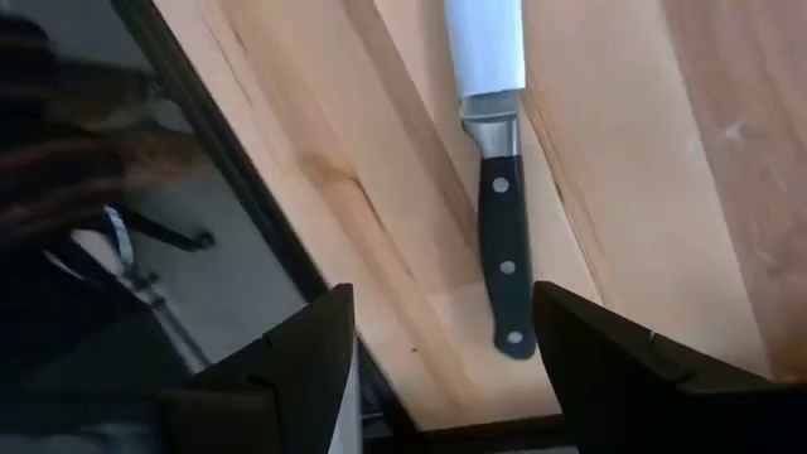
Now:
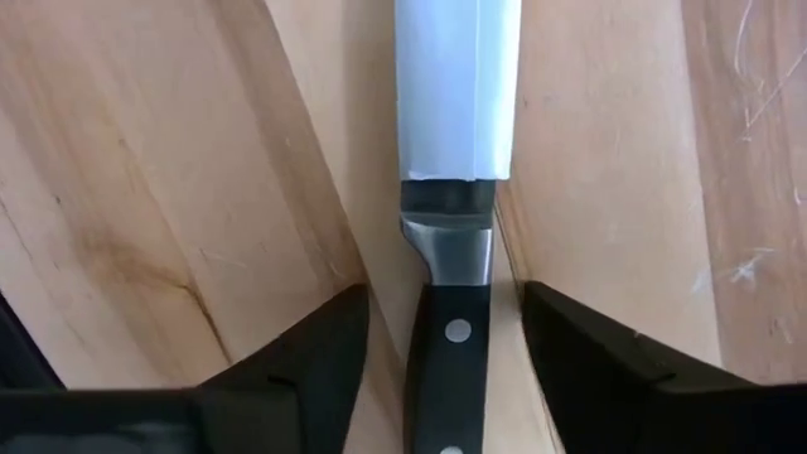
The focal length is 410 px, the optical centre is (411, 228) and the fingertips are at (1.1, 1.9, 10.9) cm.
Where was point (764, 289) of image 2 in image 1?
[751, 144]
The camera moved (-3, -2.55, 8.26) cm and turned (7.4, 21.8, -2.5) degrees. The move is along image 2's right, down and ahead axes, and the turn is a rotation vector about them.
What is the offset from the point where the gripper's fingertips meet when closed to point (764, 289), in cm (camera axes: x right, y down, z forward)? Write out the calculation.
Same point in image 1: (751, 144)
Lens distortion: small
Corrected for the turn = (751, 144) rotated by (-7.4, -21.8, 2.5) degrees = (542, 218)
Disparity in x = 542 - 764 = -222 px
Pixels from centre = 542 - 411 = 131 px
Depth = (focal length · move right - pixels from centre · move ahead) / disparity = (410 · (-3) - 131 · 8.26) / (-222) = (-1230 - 1082.06) / (-222) = -2312.06 / (-222) = 10.4 cm
Right of the camera ≈ 9.1 cm
Down from the camera ≈ 1.6 cm
From the fingertips = (right, down, depth) - fingertips = (9.1, 1.6, 10.4) - (1.1, 1.9, 10.9) = (8.0, -0.3, -0.5) cm
Between the fingers? no
